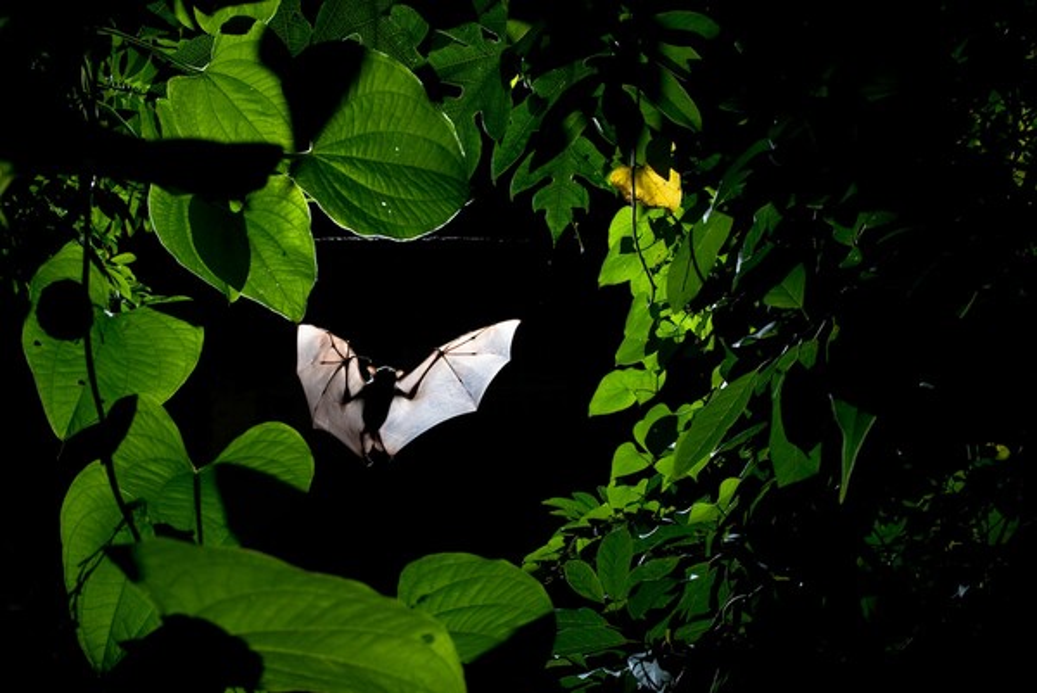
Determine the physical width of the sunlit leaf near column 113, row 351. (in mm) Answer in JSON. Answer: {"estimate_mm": 115}
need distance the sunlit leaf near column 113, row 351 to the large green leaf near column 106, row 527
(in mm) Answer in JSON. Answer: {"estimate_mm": 122}
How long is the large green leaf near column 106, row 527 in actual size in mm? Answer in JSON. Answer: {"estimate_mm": 160}
